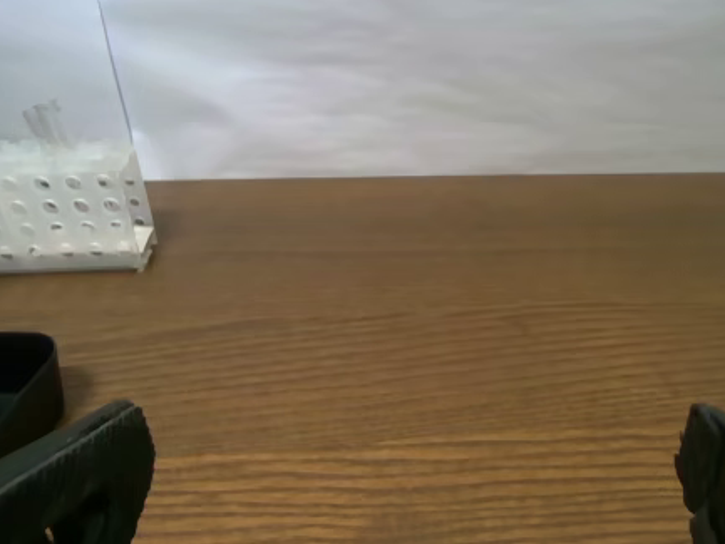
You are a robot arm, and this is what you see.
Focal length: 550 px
The distance from the camera to the point at (623, 325) is 39.6 centimetres.
A string stretched from the point at (295, 345) to the point at (317, 506) would measure 12.7 centimetres.
From where the picture was taken, the point at (406, 119) is about 59.9 centimetres away.
Between the point at (295, 345) and the point at (494, 263), the more distant from the lens is the point at (494, 263).
From the lens, the point at (161, 464) is about 30.4 centimetres away.
From where the picture was taken, the point at (419, 472) is about 29.3 centimetres away.
The point at (317, 506) lies at roughly 27.9 centimetres from the camera.
